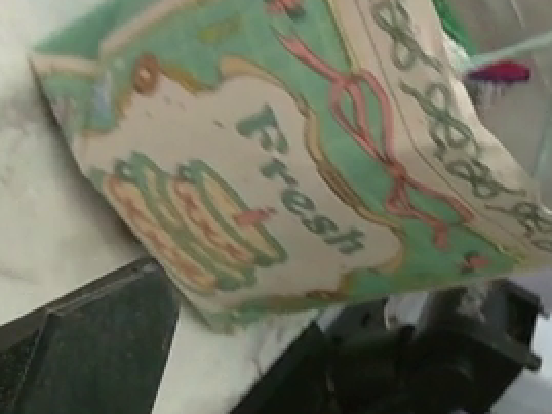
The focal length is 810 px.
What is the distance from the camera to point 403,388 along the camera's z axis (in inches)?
19.72

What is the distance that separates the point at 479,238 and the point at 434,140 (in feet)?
0.206

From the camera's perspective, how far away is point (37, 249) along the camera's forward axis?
419 mm

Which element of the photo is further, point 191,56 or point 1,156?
point 1,156

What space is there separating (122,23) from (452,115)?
184 millimetres

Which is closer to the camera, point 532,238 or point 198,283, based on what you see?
point 532,238

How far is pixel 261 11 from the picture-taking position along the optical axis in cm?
31.8

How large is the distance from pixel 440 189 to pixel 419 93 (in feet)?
0.144

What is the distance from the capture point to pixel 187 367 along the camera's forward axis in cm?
47.3

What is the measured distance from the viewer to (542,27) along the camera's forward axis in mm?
415

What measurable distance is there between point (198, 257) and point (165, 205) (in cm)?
3.5

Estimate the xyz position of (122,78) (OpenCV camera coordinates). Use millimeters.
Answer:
(-68, -59, 383)

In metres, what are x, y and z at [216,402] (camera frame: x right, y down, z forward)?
(-0.032, 0.113, 0.484)

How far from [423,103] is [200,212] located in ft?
0.469

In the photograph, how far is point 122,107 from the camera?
1.271 ft

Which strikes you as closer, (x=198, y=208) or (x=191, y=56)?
(x=191, y=56)

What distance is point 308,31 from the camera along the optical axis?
307 millimetres

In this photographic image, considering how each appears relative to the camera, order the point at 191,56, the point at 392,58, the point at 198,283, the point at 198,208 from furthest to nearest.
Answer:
the point at 198,283 → the point at 198,208 → the point at 191,56 → the point at 392,58

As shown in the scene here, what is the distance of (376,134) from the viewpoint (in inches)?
12.01

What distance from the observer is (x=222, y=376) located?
49.4cm

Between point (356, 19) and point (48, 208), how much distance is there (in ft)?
0.686

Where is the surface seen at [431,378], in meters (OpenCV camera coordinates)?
(0.093, 0.102, 0.477)

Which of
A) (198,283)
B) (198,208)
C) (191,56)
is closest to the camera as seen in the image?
(191,56)
